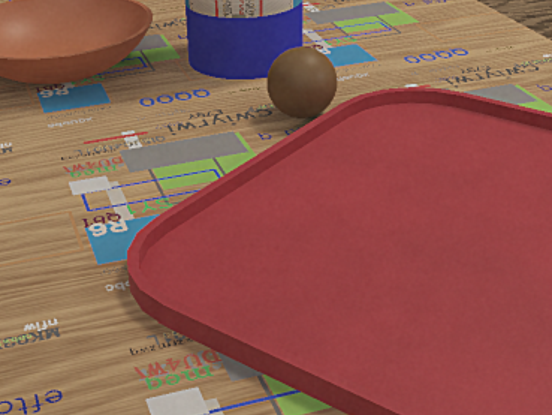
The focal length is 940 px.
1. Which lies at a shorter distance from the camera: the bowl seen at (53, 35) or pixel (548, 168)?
Pixel (548, 168)
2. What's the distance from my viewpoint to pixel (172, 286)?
About 38.8 centimetres
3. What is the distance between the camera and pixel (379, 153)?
About 49.2 centimetres
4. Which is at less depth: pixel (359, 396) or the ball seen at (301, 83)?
Pixel (359, 396)
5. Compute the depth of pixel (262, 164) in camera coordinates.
About 47.3 centimetres
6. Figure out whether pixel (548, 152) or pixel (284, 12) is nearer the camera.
Pixel (548, 152)
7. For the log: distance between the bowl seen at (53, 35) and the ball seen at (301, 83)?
About 22.4 centimetres
